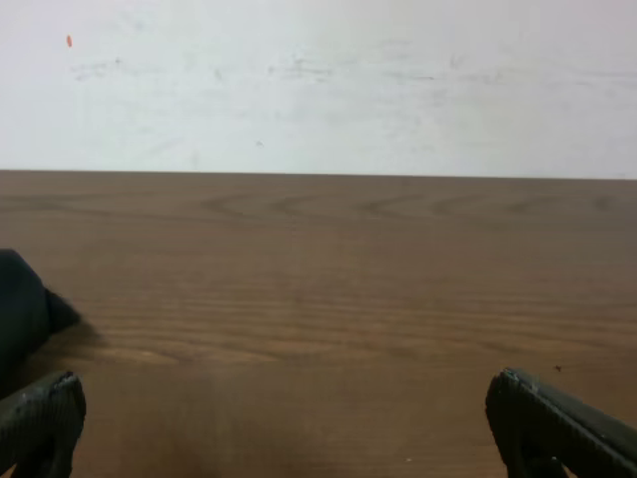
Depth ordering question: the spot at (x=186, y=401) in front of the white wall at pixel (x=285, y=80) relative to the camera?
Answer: Yep
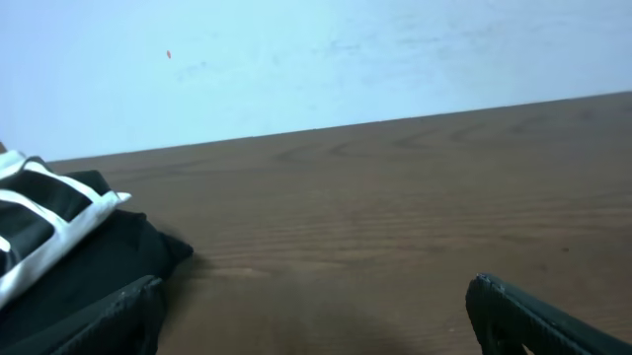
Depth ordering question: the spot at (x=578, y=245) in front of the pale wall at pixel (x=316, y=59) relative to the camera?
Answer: Yep
